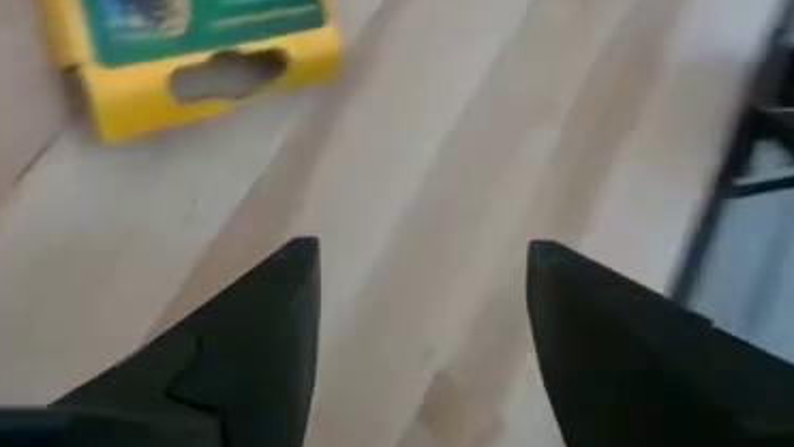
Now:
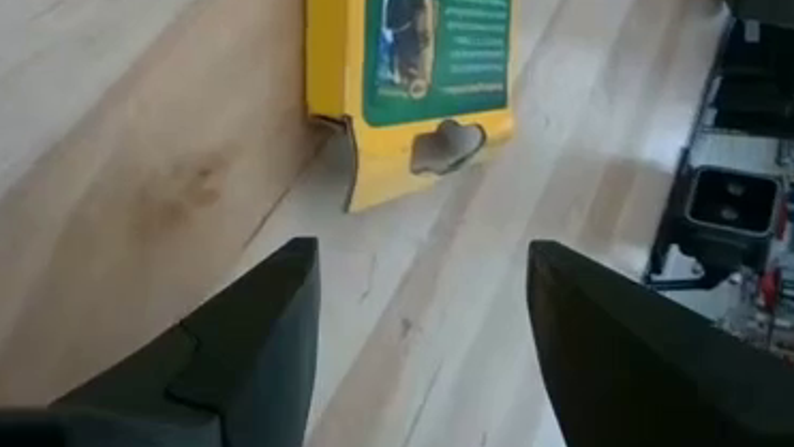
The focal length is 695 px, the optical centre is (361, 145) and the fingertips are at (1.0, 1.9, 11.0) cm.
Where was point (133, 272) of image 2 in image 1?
out of view
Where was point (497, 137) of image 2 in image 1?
[313, 56]
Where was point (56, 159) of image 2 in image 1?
out of view
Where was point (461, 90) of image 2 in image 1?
[244, 20]
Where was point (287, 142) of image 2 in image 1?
[49, 92]
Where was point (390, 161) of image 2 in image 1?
[143, 95]
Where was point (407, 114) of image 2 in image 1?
[162, 52]
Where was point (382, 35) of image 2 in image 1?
out of view
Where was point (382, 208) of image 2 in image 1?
[165, 137]
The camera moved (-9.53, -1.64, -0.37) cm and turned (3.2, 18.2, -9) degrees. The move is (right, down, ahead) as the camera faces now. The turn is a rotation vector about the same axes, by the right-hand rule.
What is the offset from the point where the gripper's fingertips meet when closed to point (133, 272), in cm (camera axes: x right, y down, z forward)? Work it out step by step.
In image 1: out of view, so can't triangulate
Estimated depth ~ 10.2 cm
Right of the camera = (x - centre x) * depth / focal length = (133 - 361) * 10.2 / 695 = -3.3 cm
Down from the camera = (y - centre y) * depth / focal length = (272 - 145) * 10.2 / 695 = 1.9 cm
Offset = (right, down, depth) - fingertips = (-3.3, 1.9, 10.2) - (1.0, 1.9, 11.0) = (-4.3, 0.0, -0.8) cm
Between the fingers? maybe
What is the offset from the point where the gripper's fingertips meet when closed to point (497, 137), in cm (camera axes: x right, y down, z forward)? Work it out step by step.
In image 1: (313, 56)
Lens distortion: small
Corrected for the turn = (313, 56) rotated by (-3.2, -18.2, 9) degrees = (93, 65)
Parallax in x = 93 - 497 = -404 px
Pixels from centre = 93 - 361 = -268 px
Depth = (focal length * move right - pixels from centre * move ahead) / parallax = (695 * (-9.53) - (-268) * (-0.37)) / (-404) = (-6623.35 - 99.16) / (-404) = -6722.51 / (-404) = 16.6 cm
Right of the camera = (x - centre x) * depth / focal length = (497 - 361) * 16.6 / 695 = 3.2 cm
Down from the camera = (y - centre y) * depth / focal length = (137 - 145) * 16.6 / 695 = -0.2 cm
Offset = (right, down, depth) - fingertips = (3.2, -0.2, 16.6) - (1.0, 1.9, 11.0) = (2.2, -2.1, 5.6) cm
Between the fingers? no
